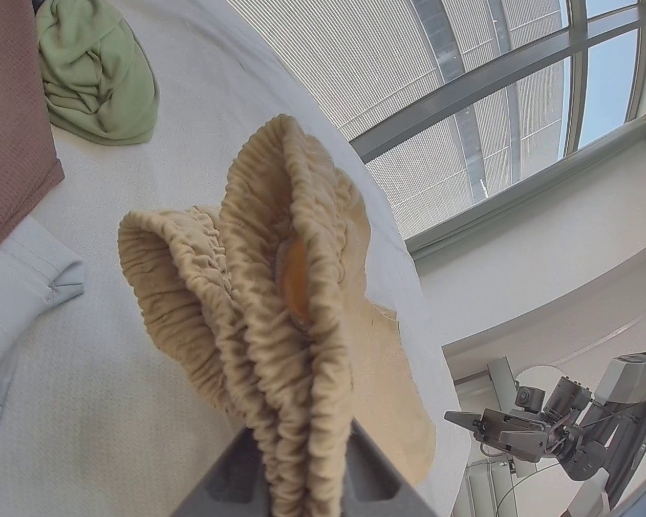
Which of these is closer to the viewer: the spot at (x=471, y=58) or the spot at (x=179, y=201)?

spot at (x=179, y=201)

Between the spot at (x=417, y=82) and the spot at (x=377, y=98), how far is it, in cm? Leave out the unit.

24.0

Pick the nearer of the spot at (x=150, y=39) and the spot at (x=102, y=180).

spot at (x=102, y=180)

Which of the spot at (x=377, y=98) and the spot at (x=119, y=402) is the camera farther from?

spot at (x=377, y=98)

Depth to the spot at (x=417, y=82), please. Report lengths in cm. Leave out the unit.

122.5

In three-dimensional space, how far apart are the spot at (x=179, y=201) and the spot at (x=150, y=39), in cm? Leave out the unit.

21.6

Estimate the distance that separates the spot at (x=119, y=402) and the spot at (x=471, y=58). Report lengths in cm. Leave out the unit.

178.7

